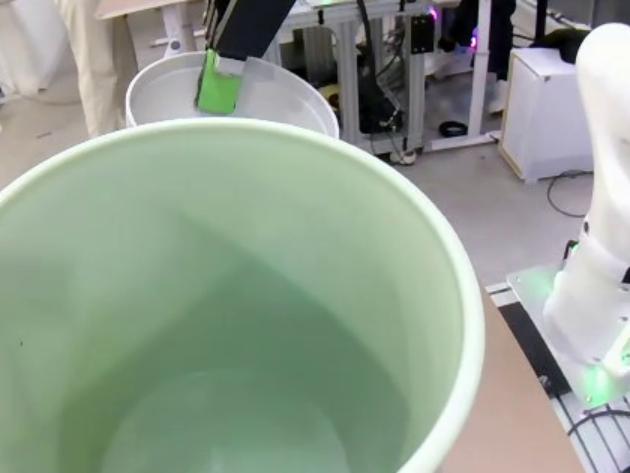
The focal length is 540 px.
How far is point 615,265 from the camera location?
1.794 ft

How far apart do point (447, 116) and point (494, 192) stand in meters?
0.57

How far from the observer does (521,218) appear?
200.3 cm

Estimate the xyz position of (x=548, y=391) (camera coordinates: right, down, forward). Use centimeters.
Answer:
(29.6, 18.9, 62.4)

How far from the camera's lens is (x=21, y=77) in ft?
10.02

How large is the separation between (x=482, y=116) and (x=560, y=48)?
1.559 ft

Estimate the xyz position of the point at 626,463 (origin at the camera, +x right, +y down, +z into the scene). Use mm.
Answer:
(382, 264, 544)

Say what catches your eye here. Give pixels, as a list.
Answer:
- tumbler (207, 371)

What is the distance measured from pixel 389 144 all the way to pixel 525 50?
694 mm

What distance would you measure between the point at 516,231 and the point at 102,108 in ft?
5.83

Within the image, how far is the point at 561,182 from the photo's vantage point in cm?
216.0

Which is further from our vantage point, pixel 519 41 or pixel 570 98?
pixel 519 41

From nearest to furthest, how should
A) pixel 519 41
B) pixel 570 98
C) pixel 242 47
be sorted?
1. pixel 242 47
2. pixel 570 98
3. pixel 519 41

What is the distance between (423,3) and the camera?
1791 millimetres

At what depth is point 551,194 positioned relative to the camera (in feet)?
6.89

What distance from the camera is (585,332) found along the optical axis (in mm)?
623

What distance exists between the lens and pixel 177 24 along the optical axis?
1.68 m
